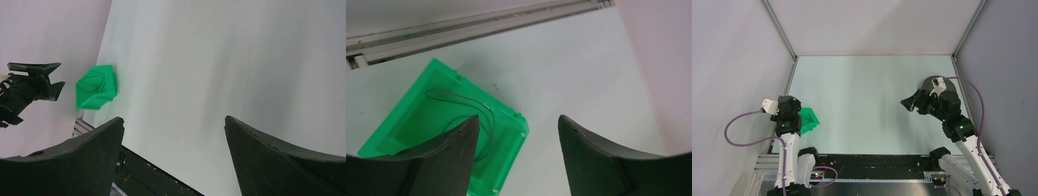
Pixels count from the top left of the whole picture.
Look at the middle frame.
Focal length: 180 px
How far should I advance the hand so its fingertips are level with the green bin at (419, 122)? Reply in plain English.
About 5.4 cm.

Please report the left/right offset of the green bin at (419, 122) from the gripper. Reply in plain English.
Estimate: 14.4 cm to the left.

